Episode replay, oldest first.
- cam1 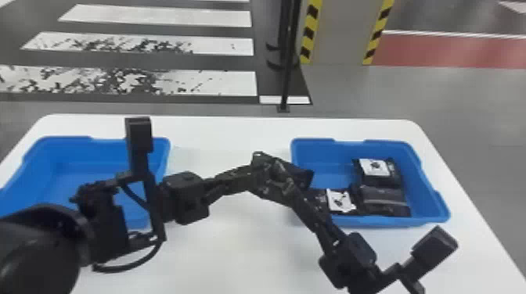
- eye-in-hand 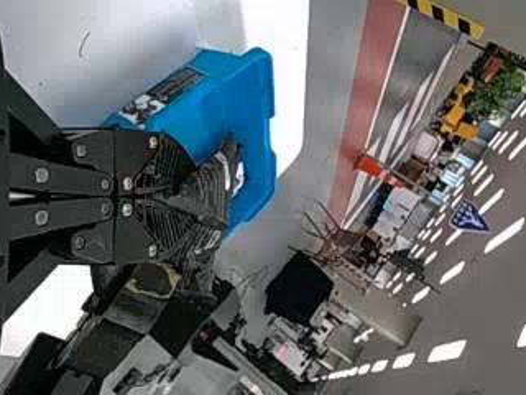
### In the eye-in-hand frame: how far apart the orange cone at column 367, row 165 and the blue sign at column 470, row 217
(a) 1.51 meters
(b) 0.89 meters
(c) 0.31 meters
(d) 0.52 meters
a

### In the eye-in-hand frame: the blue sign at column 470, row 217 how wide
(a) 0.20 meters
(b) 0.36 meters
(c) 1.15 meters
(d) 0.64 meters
b

